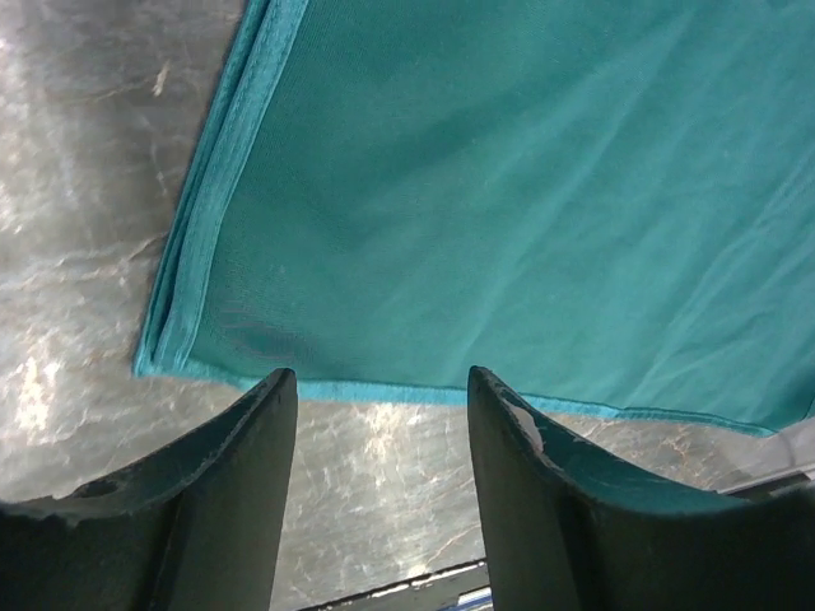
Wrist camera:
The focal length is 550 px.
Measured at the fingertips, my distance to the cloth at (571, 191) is 11 cm.
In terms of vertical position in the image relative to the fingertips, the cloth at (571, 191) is further up.
